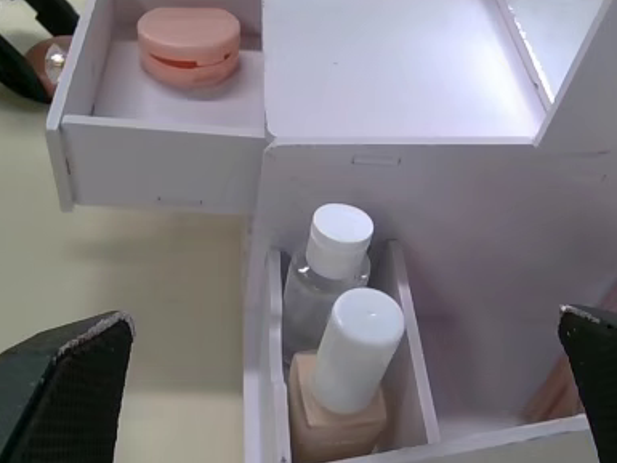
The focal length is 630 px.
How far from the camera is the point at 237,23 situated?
0.343 meters

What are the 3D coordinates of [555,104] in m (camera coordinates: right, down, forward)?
(0.093, -0.048, 0.243)

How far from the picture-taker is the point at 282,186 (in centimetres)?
26.1

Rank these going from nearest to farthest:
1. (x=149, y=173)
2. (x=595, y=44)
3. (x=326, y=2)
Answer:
(x=595, y=44) < (x=149, y=173) < (x=326, y=2)

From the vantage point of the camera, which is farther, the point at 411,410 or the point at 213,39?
the point at 213,39

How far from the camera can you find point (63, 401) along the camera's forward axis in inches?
2.72

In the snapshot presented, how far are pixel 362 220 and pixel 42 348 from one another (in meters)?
0.170

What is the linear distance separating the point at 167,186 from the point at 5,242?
0.414ft

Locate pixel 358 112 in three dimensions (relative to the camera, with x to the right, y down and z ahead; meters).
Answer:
(0.020, -0.049, 0.266)

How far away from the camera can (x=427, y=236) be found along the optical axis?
0.289 metres

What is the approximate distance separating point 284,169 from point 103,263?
141mm

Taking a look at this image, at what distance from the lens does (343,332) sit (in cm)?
19.8

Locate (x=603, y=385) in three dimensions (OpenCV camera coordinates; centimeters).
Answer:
(4.3, 2.2, 9.1)

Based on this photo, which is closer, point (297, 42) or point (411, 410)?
point (411, 410)

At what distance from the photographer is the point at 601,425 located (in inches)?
3.60

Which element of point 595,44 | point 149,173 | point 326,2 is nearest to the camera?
point 595,44

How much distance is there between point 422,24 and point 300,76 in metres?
0.086

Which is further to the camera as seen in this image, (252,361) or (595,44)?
(252,361)

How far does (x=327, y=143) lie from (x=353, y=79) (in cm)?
5.0

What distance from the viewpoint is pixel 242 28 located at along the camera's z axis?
365mm

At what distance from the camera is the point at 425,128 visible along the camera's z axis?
0.864 ft

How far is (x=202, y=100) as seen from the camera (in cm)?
32.9

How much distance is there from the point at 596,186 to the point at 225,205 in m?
0.162
